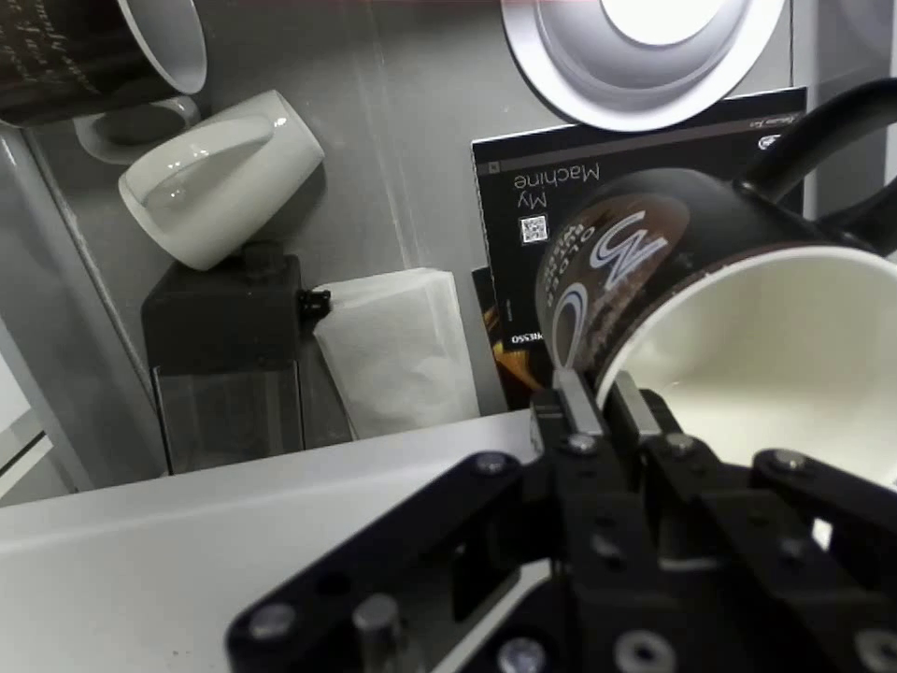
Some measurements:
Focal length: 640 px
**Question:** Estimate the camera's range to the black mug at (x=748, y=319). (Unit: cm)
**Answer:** Roughly 20.9 cm from the viewpoint.

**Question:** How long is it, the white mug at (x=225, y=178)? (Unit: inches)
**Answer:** Somewhere around 4.2 in.

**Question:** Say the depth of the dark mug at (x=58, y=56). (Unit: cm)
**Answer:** It's about 31.1 cm away.

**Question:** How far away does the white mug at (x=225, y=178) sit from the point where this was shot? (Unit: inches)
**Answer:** I'd estimate 13.9 in.

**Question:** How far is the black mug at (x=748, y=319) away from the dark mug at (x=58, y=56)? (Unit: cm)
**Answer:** Approximately 33.4 cm.

